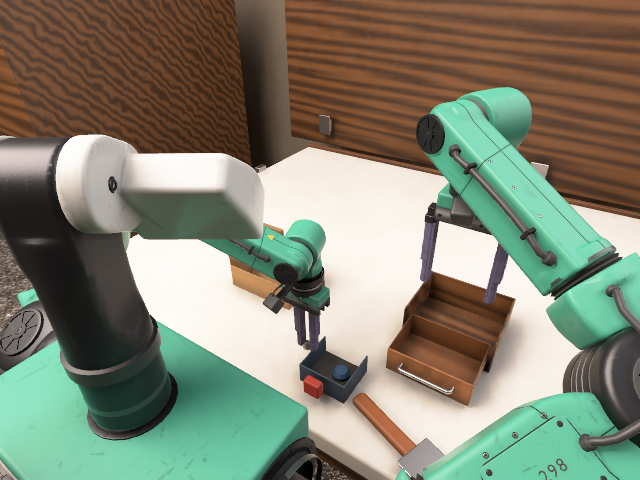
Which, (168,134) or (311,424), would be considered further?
(168,134)

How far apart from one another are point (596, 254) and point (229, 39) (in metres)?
2.11

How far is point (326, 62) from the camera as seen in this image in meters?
1.86

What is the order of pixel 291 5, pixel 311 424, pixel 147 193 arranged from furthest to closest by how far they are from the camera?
1. pixel 291 5
2. pixel 311 424
3. pixel 147 193

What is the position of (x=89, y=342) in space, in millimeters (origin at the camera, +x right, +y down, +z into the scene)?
(-147, 65, 267)

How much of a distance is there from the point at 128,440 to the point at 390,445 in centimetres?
50.7

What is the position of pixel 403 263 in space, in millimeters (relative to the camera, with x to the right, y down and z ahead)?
(229, 64, 1145)

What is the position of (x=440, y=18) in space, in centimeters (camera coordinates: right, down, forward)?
(43.9, -80.7, 152.3)

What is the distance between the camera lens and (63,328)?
0.853 ft

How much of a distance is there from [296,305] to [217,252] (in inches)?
20.33

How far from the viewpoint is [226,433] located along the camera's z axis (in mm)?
317

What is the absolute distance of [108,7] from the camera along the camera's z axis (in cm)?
154.9

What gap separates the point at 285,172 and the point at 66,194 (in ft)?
4.91

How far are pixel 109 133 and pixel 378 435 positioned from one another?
156.1 cm

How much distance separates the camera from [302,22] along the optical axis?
1.83m

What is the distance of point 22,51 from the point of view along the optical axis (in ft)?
4.48

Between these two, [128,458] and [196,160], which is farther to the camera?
[128,458]

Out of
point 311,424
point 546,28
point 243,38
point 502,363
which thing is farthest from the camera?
point 243,38

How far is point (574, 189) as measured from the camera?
1.53m

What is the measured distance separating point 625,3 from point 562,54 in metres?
0.20

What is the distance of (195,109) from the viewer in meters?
2.01

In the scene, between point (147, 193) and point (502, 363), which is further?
point (502, 363)

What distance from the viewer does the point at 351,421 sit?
2.430 feet
